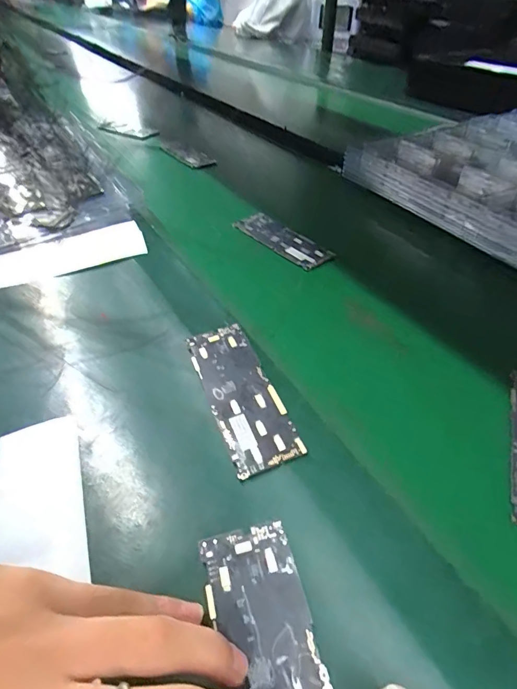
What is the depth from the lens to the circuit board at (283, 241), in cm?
45.3
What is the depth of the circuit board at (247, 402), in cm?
27.9
